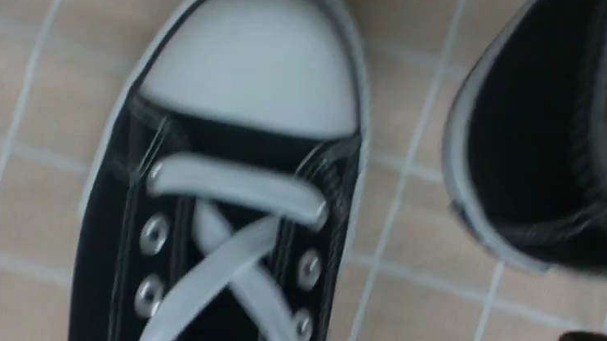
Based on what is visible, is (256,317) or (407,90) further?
(407,90)

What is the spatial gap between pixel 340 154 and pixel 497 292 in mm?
102

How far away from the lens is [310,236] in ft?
0.739

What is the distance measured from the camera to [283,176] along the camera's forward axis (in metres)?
0.224

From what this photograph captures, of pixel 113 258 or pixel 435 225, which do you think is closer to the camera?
pixel 113 258

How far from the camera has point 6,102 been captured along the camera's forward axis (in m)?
0.276

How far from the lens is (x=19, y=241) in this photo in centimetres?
27.3

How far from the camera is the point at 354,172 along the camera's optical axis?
24.3 cm

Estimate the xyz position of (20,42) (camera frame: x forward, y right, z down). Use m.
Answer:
(0.277, -0.104, -0.047)

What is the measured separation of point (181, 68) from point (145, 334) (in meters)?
0.083

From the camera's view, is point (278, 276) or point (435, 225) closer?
point (278, 276)

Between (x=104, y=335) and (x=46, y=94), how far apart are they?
103 mm

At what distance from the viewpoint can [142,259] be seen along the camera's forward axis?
0.222 m

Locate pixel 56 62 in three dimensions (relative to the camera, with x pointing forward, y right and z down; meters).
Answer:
(0.278, -0.091, -0.040)

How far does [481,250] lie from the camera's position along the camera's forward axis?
0.293m

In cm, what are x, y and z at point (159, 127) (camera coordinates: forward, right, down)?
(23.1, -4.4, -1.3)

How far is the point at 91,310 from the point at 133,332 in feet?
0.067

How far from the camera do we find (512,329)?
29.2cm

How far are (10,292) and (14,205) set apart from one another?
0.032 meters

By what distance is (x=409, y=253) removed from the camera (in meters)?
0.290

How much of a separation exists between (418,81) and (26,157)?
0.497ft
